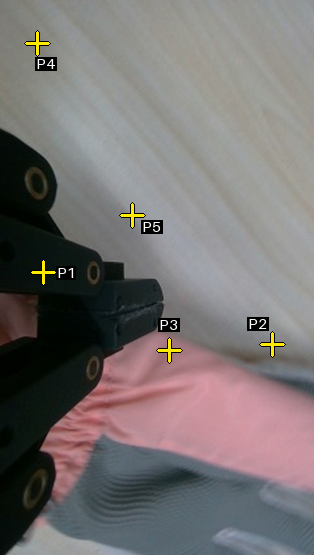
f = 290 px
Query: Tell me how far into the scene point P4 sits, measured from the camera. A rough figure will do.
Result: Close to 0.13 m.
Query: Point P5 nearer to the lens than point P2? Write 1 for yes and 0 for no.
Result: 1
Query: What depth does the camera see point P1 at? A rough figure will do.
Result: It's roughly 0.06 m from the lens.
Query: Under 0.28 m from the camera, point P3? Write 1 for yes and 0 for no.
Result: 1
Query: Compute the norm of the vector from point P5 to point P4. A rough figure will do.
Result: approx 0.09 m
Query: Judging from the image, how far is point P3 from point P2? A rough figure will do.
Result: Looks like 0.07 m.
